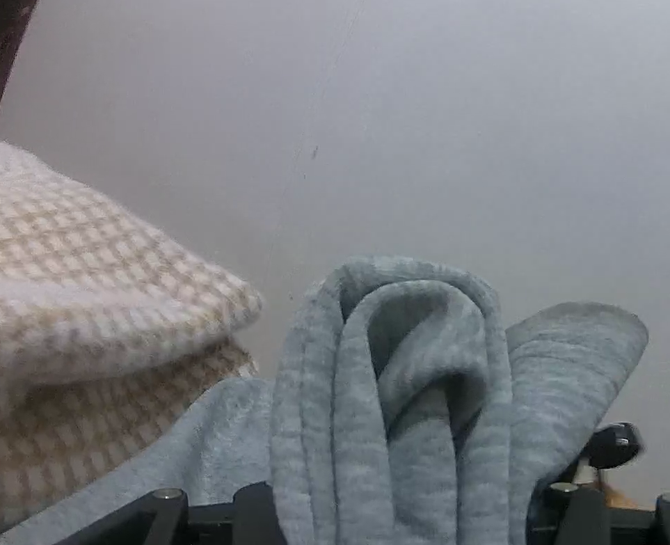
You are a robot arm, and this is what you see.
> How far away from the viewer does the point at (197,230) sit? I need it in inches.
Roughly 45.6 in from the viewpoint.
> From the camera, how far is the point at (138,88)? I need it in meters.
The point at (138,88) sits about 1.201 m away.
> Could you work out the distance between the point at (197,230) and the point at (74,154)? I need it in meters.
About 0.513 m apart.
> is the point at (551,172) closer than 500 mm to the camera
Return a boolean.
false
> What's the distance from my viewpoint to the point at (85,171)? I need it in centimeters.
Roughly 129.1 cm.
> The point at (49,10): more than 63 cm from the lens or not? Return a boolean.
true
